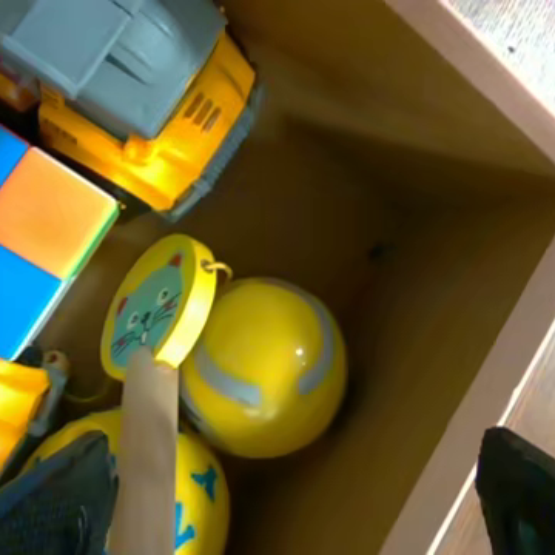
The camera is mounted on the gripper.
Would the coloured cube at <50, 215> appear on the left or right if this photo were shown unmirrored?
Answer:
Left
In the camera view, does sliding the coloured cube at <50, 215> away from the ball at <262, 376> mean moving it right or left?
Answer:
Left
Which word should not go in the gap of 'in real life, the ball at <262, 376> is ___ than the coloured cube at <50, 215>', smaller or bigger?
Answer:
Smaller
Tearing strips off a print of this image starting at its bottom, which of the ball at <262, 376> or the coloured cube at <50, 215> is torn away first?
Answer:
The ball
